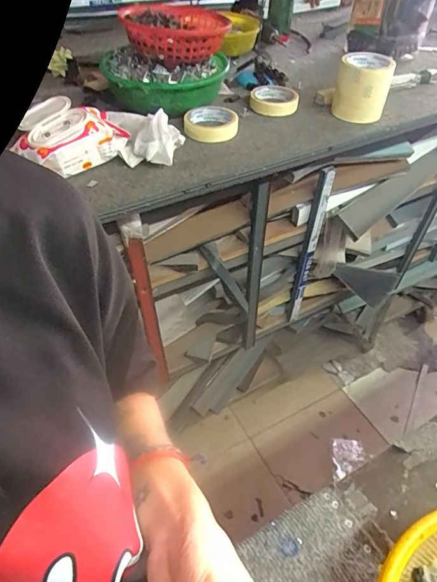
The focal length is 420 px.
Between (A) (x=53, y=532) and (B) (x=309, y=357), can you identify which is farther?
(B) (x=309, y=357)

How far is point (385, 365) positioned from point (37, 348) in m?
1.620

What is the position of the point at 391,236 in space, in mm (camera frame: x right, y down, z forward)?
(491, -155, 1189)

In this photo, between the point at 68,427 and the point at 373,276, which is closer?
the point at 68,427

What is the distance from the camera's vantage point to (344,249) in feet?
3.383

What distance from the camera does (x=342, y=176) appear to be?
92.5 centimetres

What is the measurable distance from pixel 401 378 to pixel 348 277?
0.697 m

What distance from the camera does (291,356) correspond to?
142.0 centimetres

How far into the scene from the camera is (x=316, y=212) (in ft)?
2.929

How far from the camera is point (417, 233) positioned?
1261 millimetres

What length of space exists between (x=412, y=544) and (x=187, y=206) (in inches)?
21.89

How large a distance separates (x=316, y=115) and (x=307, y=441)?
42.08 inches

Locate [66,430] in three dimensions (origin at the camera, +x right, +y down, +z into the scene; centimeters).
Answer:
(-8.0, 7.3, 22.2)

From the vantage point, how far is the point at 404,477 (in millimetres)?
436

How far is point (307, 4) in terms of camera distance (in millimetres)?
1172

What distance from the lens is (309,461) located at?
1396mm

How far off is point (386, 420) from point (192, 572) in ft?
4.736

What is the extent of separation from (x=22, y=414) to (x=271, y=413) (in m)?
1.371

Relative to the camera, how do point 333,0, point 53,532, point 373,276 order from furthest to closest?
point 333,0 → point 373,276 → point 53,532

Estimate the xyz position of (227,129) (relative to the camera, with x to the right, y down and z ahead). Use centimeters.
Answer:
(1.5, -26.6, 68.9)

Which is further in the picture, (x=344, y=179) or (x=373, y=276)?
(x=373, y=276)

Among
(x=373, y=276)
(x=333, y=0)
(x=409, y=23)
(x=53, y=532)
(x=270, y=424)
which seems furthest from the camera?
(x=270, y=424)

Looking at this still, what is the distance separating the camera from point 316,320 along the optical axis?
1.521 metres
